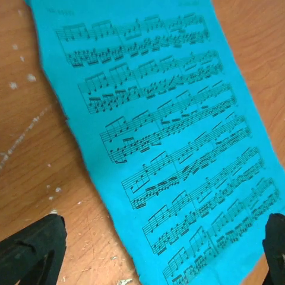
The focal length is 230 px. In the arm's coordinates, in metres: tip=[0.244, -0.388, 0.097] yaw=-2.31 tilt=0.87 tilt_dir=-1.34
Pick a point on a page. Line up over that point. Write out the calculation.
Page: at (168, 136)
Going straight down, the gripper lands at: (98, 217)
Gap right in the picture ≈ 0.057 m
Gap up in the picture ≈ 0.067 m
Picture right, in the arm's axes = (cos(yaw), sin(yaw)) = (cos(-2.31), sin(-2.31)) = (-0.674, -0.739)
Picture up, in the arm's axes = (-sin(yaw), cos(yaw)) = (0.739, -0.674)
Move = gap right * picture right + gap up * picture up = 0.057 * (-0.674, -0.739) + 0.067 * (0.739, -0.674) = (0.011, -0.087) m
Goal = tip + move = (0.244, -0.388) + (0.011, -0.087) = (0.255, -0.475) m
Distance to move = sqrt(0.011^2 + (-0.087)^2) = 0.088 m
Lined up before moving (within 0.02 m)? 0.088 >= 0.02, so no
